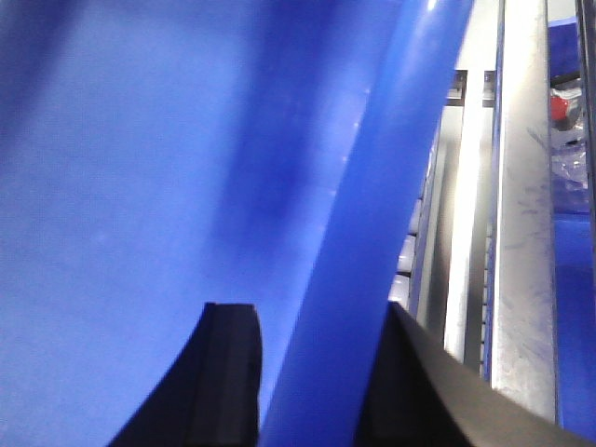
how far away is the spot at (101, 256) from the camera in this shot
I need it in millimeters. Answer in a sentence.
In this image, the depth of the spot at (101, 256) is roughly 257 mm.
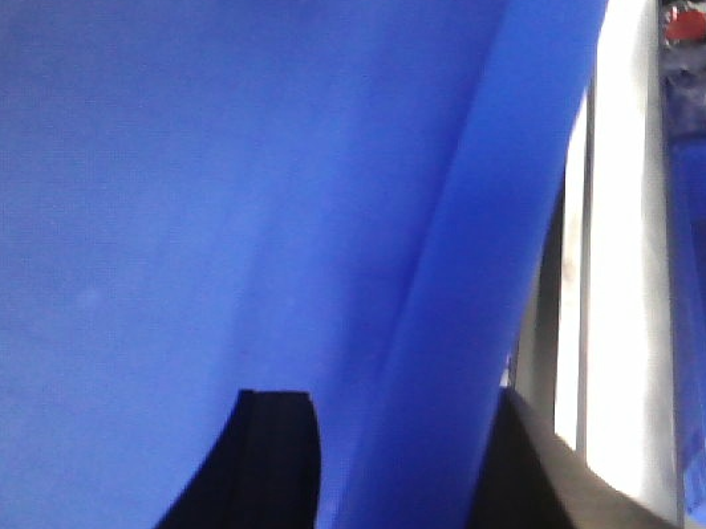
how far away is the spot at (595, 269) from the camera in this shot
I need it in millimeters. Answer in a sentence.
In this image, the depth of the spot at (595, 269) is roughly 308 mm.
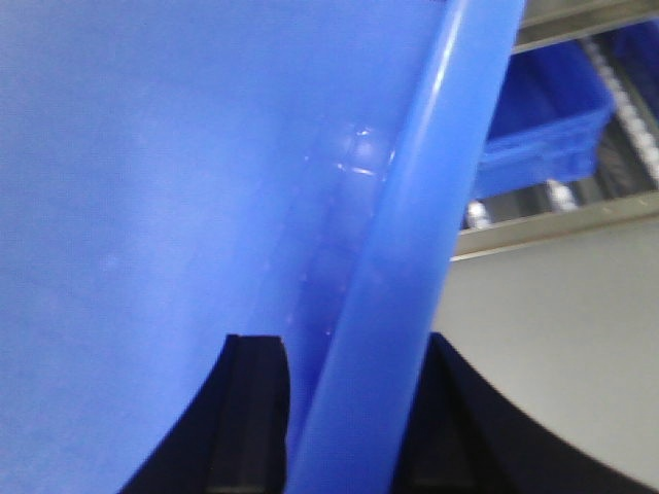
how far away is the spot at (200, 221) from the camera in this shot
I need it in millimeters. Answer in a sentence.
In this image, the depth of the spot at (200, 221) is roughly 261 mm.
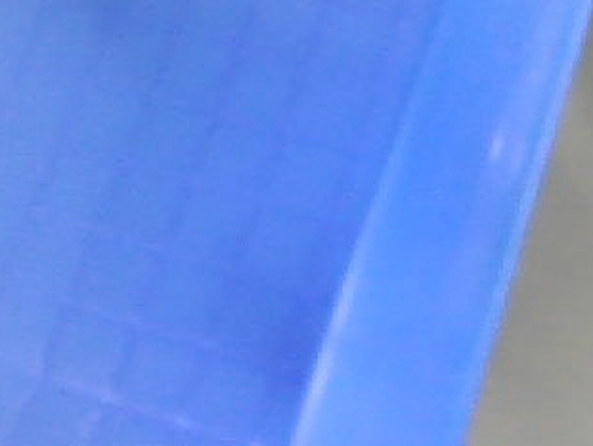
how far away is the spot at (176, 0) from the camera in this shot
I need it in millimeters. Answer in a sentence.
In this image, the depth of the spot at (176, 0) is roughly 281 mm.
